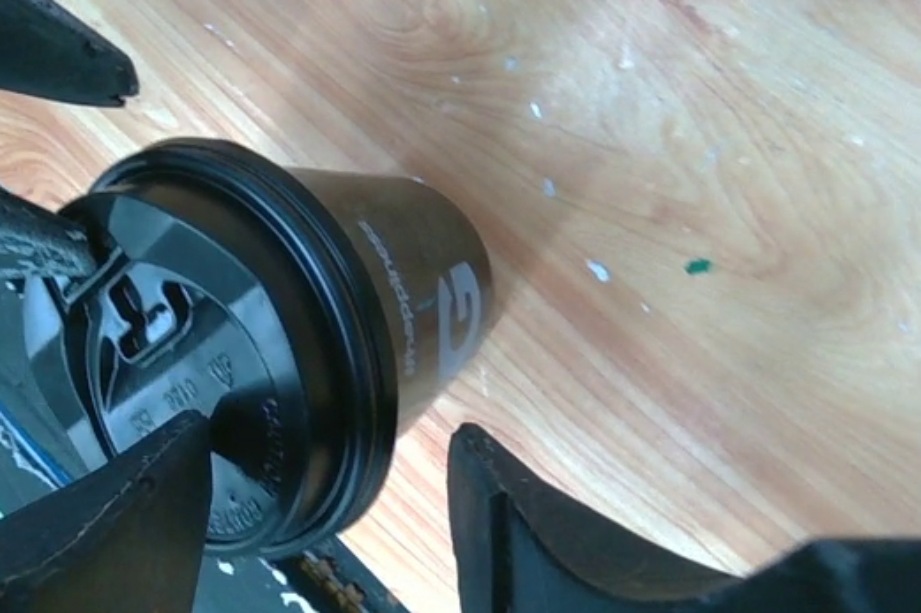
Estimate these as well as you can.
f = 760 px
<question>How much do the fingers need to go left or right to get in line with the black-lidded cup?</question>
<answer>Left: 0.3 inches</answer>
